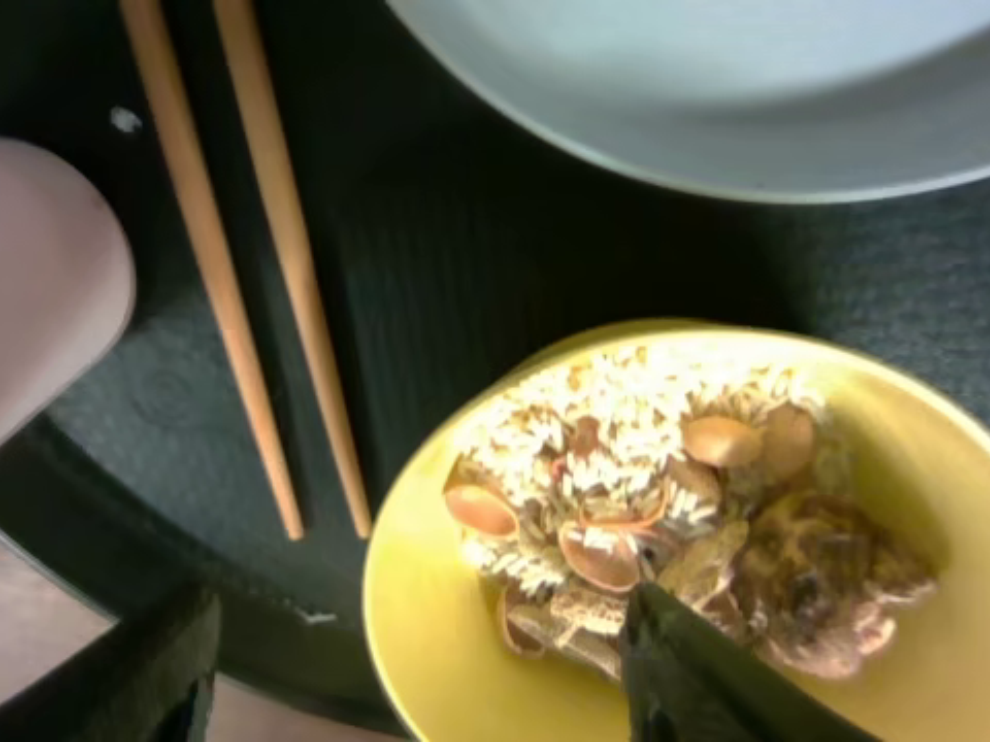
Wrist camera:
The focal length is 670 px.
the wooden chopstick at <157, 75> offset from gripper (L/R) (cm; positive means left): +5.7
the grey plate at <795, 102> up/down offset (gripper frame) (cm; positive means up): +6.5
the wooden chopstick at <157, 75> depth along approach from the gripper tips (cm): 8.6
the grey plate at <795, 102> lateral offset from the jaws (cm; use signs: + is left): -7.3
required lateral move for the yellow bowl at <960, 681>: right
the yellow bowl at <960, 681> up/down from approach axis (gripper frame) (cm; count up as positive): -2.7
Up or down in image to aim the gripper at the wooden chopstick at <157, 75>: up
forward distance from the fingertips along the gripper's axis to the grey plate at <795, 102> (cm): 6.6
